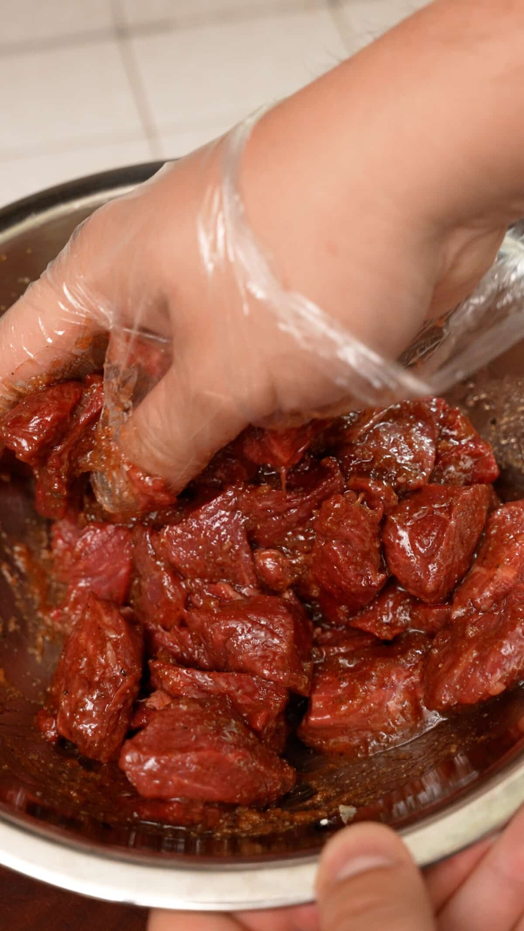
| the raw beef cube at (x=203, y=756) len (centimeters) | 5 |
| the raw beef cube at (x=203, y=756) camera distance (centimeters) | 34 |
